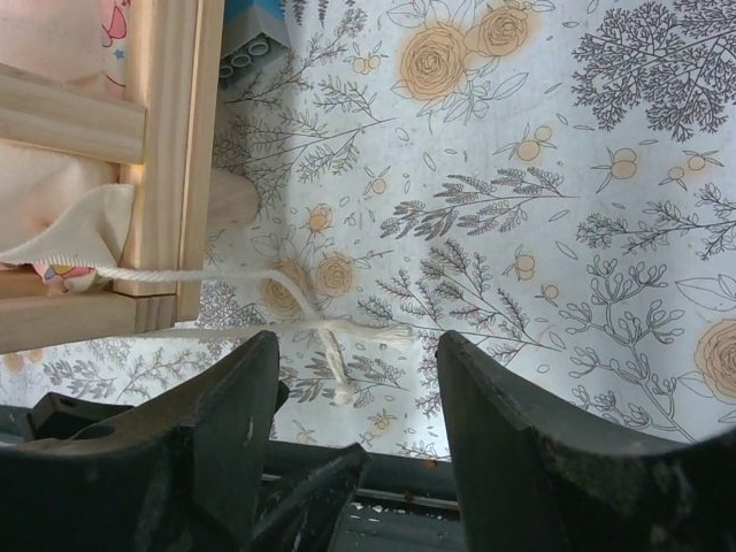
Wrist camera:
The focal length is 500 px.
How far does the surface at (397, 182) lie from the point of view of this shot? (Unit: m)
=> 0.302 m.
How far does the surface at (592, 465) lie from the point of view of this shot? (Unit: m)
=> 0.051 m.
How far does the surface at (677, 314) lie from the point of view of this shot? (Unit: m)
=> 0.238 m.
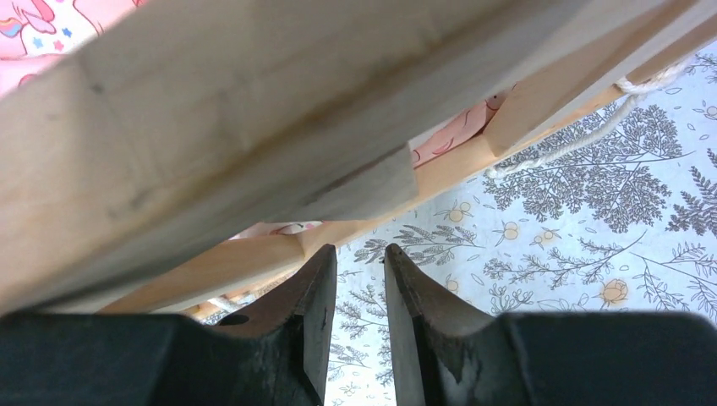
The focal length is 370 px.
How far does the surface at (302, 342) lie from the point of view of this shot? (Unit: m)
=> 0.072 m.
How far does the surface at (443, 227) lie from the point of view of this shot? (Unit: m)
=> 0.316 m.
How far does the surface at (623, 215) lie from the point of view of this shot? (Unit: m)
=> 0.293 m.
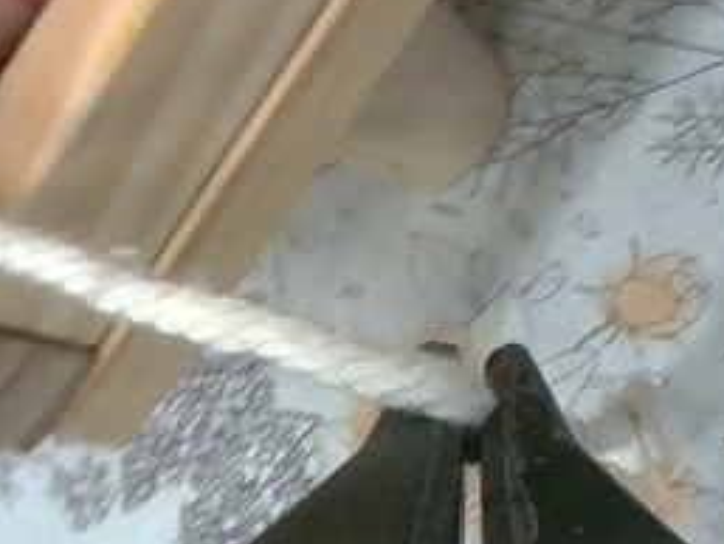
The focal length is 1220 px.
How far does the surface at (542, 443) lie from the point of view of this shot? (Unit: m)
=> 0.107 m.
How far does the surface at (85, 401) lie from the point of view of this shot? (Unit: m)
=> 0.174 m.
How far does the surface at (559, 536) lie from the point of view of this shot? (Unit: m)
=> 0.086 m.
